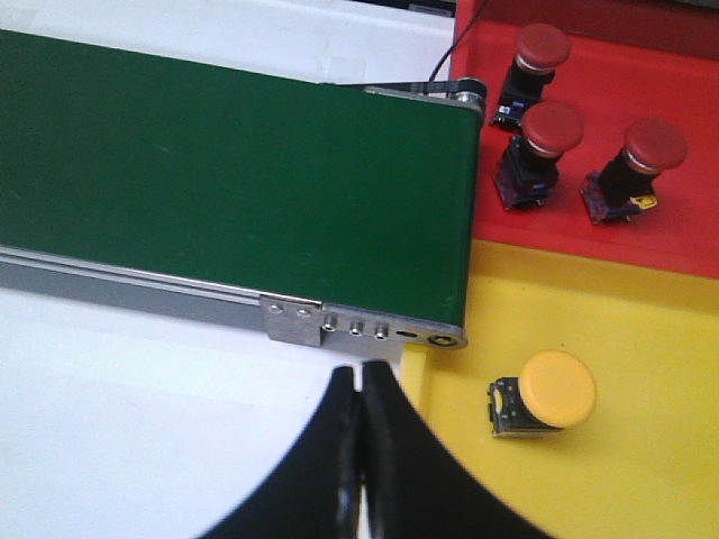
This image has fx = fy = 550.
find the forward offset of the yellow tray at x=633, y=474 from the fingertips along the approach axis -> Around 16.5 centimeters
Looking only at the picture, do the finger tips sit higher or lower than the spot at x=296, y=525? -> Higher
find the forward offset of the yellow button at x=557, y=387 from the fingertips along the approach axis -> Around 13.4 centimeters
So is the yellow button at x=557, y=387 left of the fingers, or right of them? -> Right
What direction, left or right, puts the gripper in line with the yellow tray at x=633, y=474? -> Right
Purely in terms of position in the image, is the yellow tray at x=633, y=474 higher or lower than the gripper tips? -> Lower
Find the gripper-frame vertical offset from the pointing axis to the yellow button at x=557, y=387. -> 8.4 centimeters down
